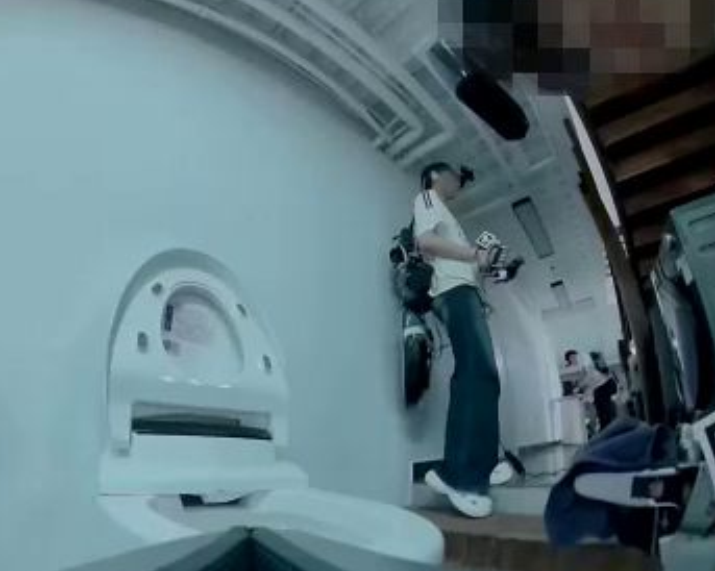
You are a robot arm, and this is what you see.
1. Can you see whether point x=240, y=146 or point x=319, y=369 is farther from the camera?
point x=240, y=146
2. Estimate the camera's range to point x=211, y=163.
about 3.6ft
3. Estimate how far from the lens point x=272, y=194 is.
about 4.2ft
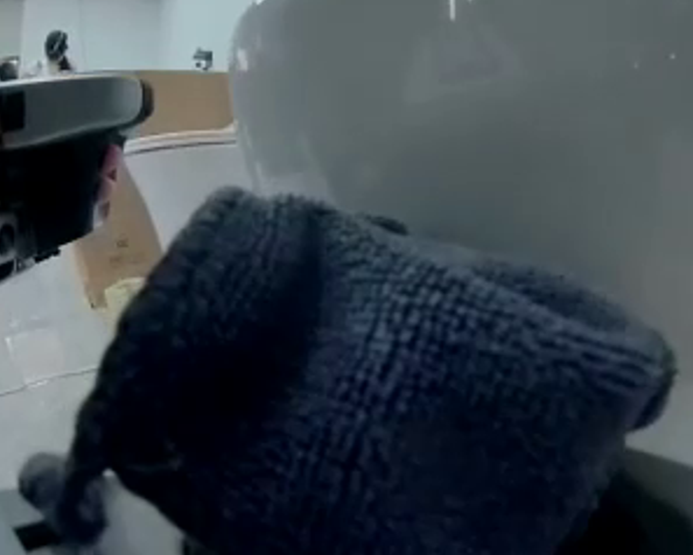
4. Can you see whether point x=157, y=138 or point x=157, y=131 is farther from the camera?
point x=157, y=131
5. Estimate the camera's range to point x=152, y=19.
about 11.5ft
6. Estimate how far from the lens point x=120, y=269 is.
about 3.2ft
